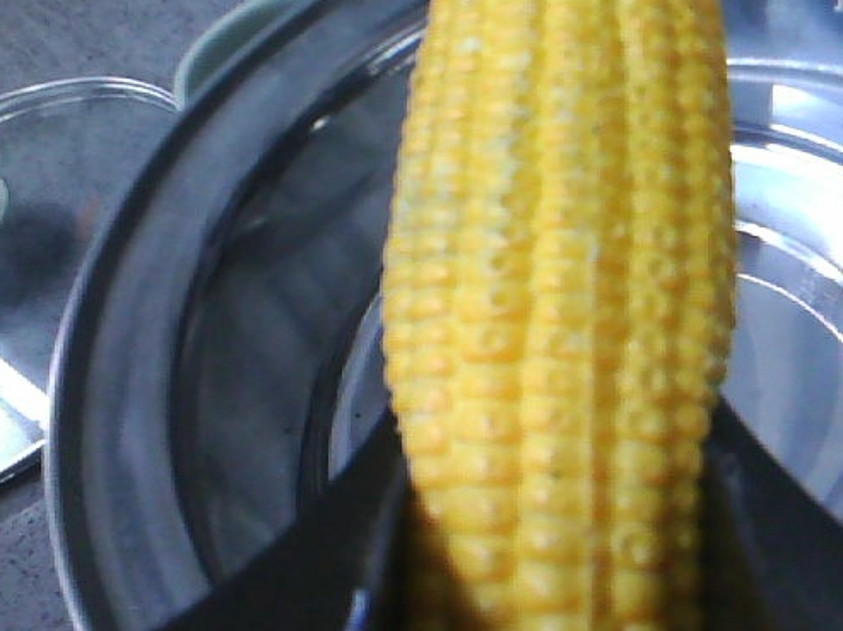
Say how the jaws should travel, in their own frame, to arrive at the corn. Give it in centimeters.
It's 0.2 cm to the right, 3.8 cm up and 2.1 cm back.
